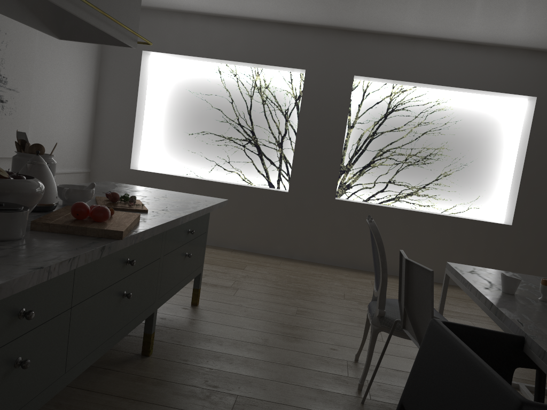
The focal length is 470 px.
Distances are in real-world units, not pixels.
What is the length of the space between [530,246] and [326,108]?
96.3 inches

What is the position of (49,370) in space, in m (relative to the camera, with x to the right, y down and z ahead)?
(-0.68, 0.50, 1.44)

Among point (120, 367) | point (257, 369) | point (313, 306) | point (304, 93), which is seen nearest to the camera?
point (120, 367)

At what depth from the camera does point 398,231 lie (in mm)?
4838

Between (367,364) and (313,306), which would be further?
(313,306)

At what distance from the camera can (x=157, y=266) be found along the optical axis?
2259 mm

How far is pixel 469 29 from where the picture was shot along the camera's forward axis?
4.16 metres

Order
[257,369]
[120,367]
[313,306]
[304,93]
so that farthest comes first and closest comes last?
1. [304,93]
2. [313,306]
3. [257,369]
4. [120,367]

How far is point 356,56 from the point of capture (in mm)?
4727

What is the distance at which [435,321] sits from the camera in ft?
5.26

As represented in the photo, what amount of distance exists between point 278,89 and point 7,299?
4.41 metres

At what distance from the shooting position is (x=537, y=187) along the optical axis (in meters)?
4.63

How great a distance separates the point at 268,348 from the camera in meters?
2.63

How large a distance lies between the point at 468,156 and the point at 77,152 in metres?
4.12

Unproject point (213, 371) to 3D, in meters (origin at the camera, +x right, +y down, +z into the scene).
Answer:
(-0.29, 0.80, 2.28)

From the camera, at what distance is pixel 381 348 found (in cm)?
285

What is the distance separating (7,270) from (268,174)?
433 cm

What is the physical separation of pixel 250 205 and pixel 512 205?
265 centimetres

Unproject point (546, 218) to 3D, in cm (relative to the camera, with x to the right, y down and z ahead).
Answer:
(268, 13, 464)

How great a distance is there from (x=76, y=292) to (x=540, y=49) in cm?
464

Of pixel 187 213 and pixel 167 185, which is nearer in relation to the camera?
pixel 187 213

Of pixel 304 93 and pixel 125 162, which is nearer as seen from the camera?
pixel 304 93

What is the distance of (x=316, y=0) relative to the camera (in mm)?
3957
